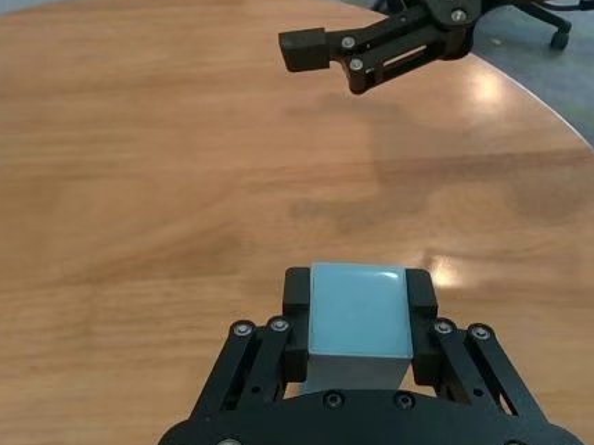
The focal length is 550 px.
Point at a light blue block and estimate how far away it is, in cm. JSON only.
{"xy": [359, 325], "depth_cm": 15.1}
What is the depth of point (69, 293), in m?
0.276
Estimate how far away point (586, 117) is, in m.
1.594
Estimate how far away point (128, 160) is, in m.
0.343
